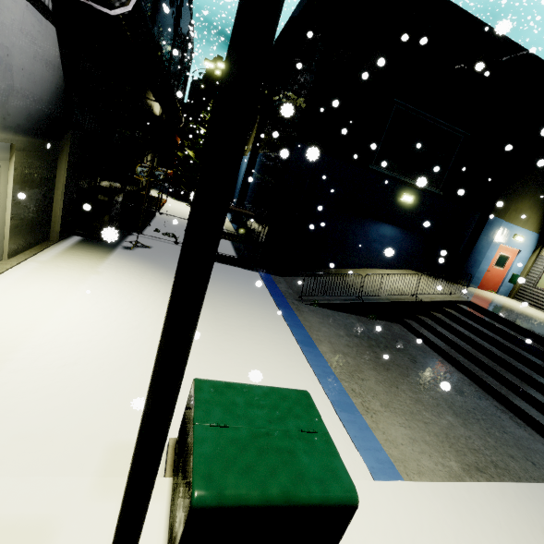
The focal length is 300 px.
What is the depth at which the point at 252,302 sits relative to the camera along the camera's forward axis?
8605 millimetres

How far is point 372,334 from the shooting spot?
907 centimetres

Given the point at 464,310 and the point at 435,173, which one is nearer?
the point at 464,310

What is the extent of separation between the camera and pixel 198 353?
216 inches

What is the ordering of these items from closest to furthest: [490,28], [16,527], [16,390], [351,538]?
[16,527], [351,538], [16,390], [490,28]

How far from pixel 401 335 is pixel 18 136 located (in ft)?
36.8

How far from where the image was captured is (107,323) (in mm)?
5440

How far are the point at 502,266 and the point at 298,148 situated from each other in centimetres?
1274

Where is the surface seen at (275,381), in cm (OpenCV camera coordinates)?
(6, 200, 540)

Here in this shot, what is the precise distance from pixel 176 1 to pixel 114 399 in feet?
80.9

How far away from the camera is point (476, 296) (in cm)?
1297

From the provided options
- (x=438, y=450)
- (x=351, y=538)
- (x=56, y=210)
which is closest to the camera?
(x=351, y=538)

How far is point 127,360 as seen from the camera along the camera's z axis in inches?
185

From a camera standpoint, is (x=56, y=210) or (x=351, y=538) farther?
(x=56, y=210)

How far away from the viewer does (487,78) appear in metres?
12.2

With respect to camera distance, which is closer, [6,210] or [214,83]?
[6,210]

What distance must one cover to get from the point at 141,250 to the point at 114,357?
592 centimetres

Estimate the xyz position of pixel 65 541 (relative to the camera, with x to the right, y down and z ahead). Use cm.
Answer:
(-165, 215, 233)

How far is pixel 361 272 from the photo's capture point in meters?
13.5

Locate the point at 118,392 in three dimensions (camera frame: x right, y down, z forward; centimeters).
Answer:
(-213, 167, 406)

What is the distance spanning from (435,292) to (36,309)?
12.5m

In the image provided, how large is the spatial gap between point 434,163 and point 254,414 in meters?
14.0

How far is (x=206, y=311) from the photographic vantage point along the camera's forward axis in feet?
23.5
